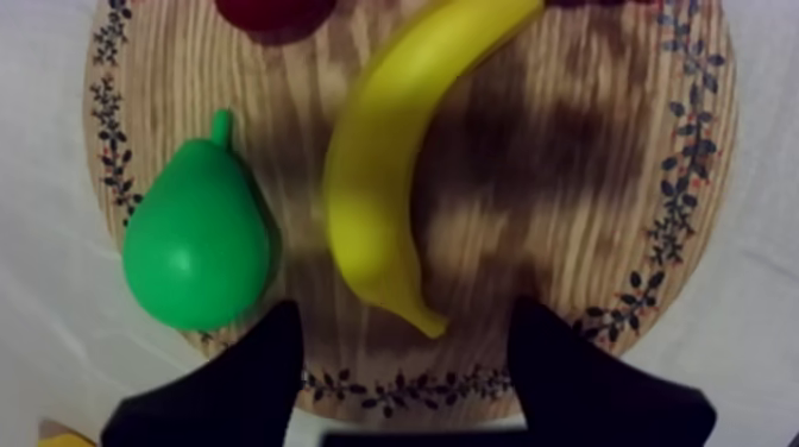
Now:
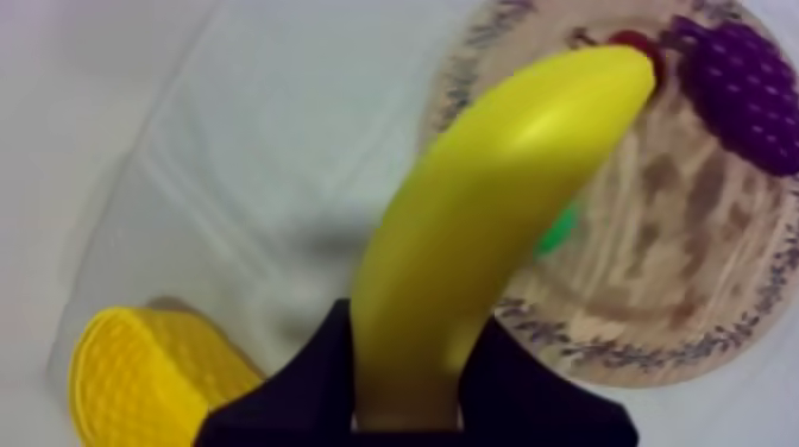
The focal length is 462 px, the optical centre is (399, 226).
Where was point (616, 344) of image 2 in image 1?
[431, 378]
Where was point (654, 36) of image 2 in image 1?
out of view
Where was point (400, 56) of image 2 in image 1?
[54, 117]
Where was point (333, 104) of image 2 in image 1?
[33, 198]
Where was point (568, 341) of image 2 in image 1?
[365, 390]
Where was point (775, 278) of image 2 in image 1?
[672, 206]
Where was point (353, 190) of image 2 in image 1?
[85, 283]
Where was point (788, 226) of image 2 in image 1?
[671, 111]
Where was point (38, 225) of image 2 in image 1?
out of view
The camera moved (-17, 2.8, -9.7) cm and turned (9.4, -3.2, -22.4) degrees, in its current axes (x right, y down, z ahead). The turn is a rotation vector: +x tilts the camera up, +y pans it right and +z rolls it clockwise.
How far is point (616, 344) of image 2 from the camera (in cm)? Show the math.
Same point in image 1: (431, 378)
Lens distortion: too large to triangulate
Depth ≈ 30.7 cm
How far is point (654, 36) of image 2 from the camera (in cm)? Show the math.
Same point in image 1: out of view, so can't triangulate
Depth ≈ 28.6 cm
